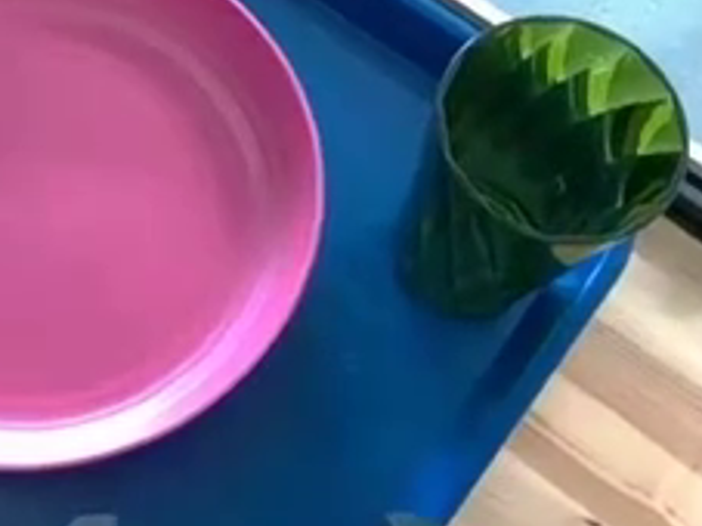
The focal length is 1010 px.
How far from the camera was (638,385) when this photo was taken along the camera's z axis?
1.568 feet

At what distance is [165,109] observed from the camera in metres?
0.467

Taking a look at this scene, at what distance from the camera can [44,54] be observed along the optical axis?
0.465 metres

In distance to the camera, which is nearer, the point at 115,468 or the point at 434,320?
the point at 115,468

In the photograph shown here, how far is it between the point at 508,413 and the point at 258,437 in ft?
0.347

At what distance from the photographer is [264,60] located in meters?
0.457

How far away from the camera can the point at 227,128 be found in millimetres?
464

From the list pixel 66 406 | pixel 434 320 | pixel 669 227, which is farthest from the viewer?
pixel 669 227

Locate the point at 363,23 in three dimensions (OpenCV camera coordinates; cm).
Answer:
(0.3, -11.5, 51.5)

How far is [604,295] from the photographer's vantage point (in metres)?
0.464

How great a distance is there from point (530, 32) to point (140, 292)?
0.185 metres

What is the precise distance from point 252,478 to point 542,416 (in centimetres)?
13.3

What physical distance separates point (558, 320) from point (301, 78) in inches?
6.55

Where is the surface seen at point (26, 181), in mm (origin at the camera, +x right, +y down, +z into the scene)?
(-146, -38, 443)

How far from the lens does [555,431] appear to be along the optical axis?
46.1 cm

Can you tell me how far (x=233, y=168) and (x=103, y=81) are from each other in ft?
0.244

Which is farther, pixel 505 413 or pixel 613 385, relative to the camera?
pixel 613 385

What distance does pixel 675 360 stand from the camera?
1.595 feet

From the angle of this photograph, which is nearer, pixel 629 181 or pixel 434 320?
pixel 629 181

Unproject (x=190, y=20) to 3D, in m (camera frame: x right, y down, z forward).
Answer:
(-0.075, -0.110, 0.467)

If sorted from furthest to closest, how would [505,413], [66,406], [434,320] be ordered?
[434,320] > [505,413] > [66,406]

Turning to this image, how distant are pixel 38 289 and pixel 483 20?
0.250 meters

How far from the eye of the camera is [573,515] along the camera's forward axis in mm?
449
